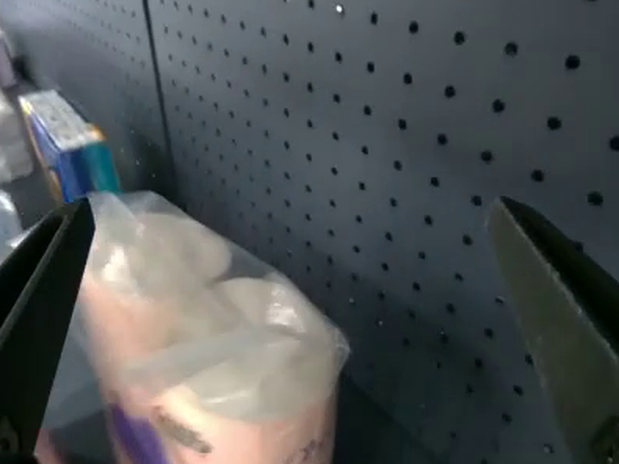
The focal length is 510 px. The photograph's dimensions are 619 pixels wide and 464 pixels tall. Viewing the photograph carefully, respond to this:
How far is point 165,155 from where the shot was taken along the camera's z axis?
55.5cm

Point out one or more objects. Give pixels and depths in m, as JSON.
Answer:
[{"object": "pink pack", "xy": [218, 359], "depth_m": 0.212}]

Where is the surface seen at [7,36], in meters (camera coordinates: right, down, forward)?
(-0.608, -0.394, 0.966)

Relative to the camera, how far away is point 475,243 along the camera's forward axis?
11.36 inches

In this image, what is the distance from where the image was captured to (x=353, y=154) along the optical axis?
334mm

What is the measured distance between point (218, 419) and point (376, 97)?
0.645 ft

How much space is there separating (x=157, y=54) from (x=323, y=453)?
401 millimetres

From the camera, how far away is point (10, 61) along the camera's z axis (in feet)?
3.071

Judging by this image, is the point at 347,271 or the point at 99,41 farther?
the point at 99,41

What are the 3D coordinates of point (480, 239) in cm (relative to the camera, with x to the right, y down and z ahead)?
(8.9, 0.4, 28.5)

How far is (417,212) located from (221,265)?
0.395 feet

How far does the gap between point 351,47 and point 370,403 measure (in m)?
0.270

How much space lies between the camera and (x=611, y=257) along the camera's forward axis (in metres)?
0.241

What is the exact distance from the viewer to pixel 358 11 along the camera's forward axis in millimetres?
287

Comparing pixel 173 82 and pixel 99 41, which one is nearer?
pixel 173 82

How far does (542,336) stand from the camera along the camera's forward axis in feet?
0.342

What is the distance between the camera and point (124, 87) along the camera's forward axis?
1.909 feet

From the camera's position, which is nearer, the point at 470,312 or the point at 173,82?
the point at 470,312
